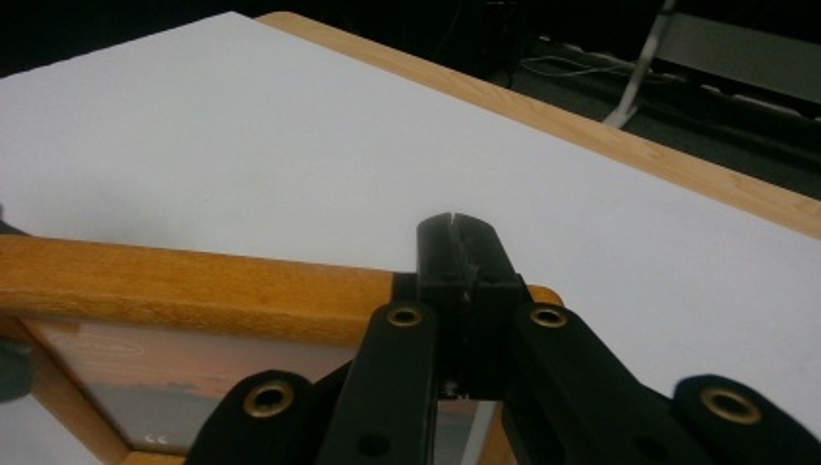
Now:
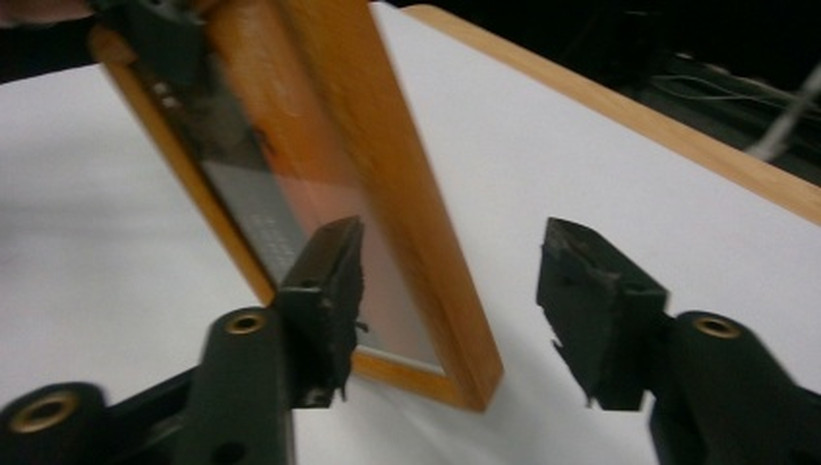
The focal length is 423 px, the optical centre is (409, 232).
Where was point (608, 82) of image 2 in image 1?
[484, 69]
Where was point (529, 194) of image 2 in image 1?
[407, 190]
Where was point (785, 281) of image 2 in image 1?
[636, 230]
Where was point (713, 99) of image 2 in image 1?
[575, 75]
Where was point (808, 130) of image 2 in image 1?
[649, 92]
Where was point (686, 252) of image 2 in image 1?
[555, 220]
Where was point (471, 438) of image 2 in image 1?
hidden
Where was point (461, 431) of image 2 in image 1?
hidden
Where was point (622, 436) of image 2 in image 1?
hidden
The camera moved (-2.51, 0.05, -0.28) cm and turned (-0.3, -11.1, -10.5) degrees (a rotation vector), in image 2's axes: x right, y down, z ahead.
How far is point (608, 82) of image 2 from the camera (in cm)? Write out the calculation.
In image 1: (484, 69)
Lens distortion: small
With the camera's turn undone = (484, 69) rotated by (0.3, 11.1, 10.5) degrees = (604, 81)
Parallax in x = 604 - 608 = -4 px, too small to triangulate
Depth: about 167.1 cm
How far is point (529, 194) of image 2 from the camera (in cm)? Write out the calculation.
In image 1: (407, 190)
Lens distortion: small
With the camera's turn undone = (407, 190) rotated by (0.3, 11.1, 10.5) degrees = (498, 195)
Parallax in x = 498 - 529 = -31 px
Pixels from centre = 498 - 409 = 89 px
Depth = (focal length * move right - pixels from centre * move ahead) / parallax = (423 * (-2.51) - 89 * (-0.28)) / (-31) = (-1061.73 - (-24.92)) / (-31) = -1036.81 / (-31) = 33.4 cm
